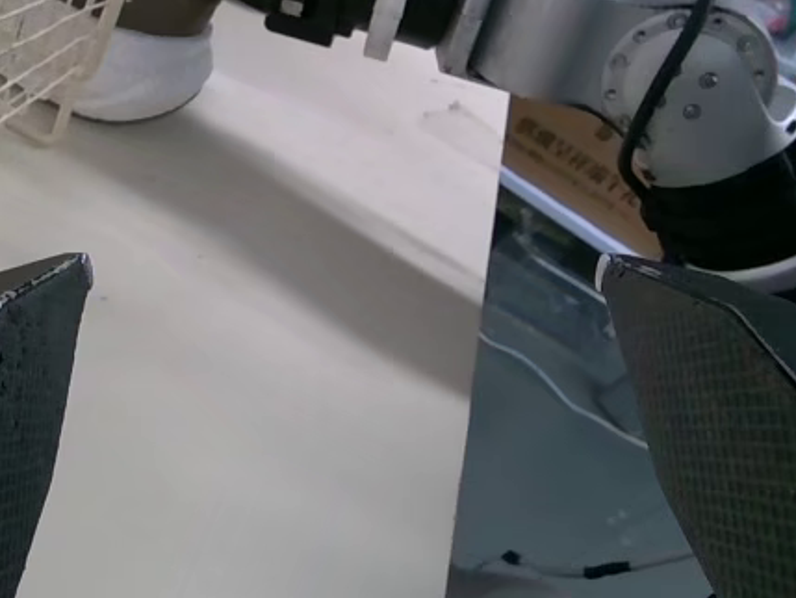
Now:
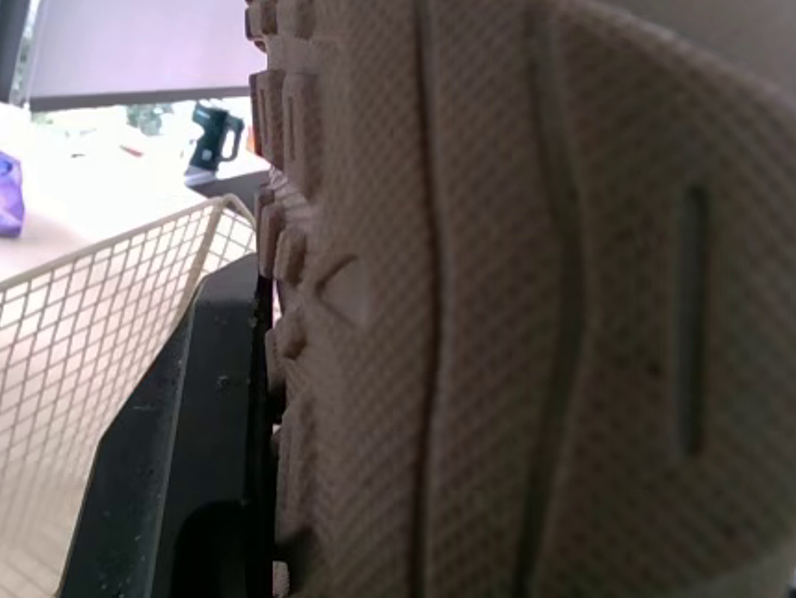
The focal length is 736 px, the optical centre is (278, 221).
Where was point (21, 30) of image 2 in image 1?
out of view
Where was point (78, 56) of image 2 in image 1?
out of view
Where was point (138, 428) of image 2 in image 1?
on the gripper
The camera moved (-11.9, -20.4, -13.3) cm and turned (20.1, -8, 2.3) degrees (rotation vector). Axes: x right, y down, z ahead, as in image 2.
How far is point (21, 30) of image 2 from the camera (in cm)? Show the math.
Match in image 1: out of view, so can't triangulate
Depth by eye ≈ 83.6 cm
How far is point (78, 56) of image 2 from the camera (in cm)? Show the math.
Match in image 1: out of view, so can't triangulate
Depth by eye ≈ 97.2 cm
